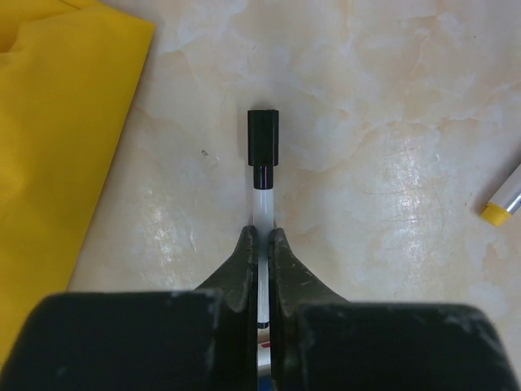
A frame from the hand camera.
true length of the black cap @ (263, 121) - 3.2 centimeters
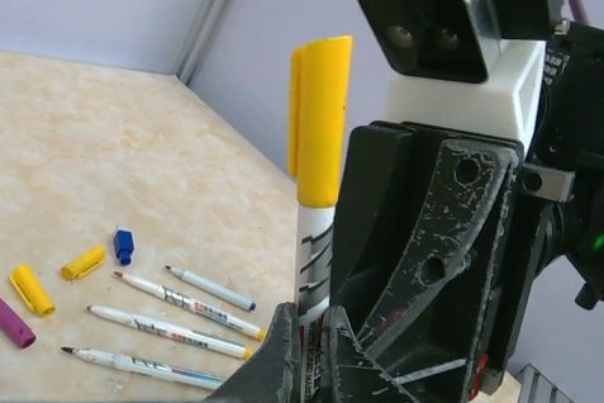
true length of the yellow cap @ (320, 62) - 4.1 centimeters
